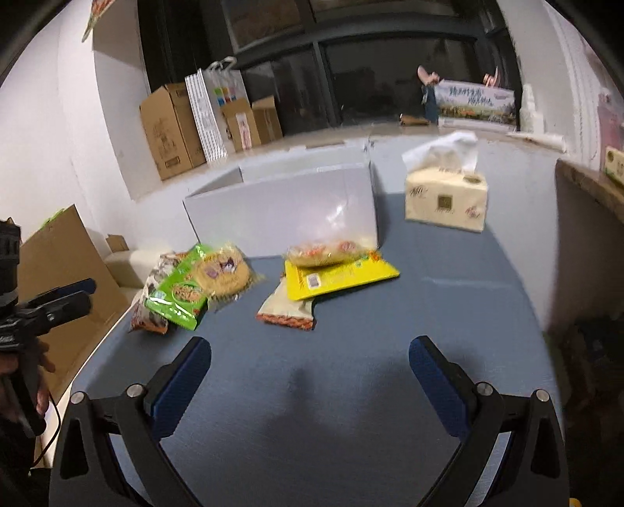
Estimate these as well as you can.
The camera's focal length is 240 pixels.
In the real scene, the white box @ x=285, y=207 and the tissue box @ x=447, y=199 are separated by 23.7cm, point to point.
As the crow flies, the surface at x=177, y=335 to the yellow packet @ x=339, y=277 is 20.9cm.
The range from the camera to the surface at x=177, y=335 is 25.8cm.
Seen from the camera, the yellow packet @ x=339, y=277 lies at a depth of 25.1cm.
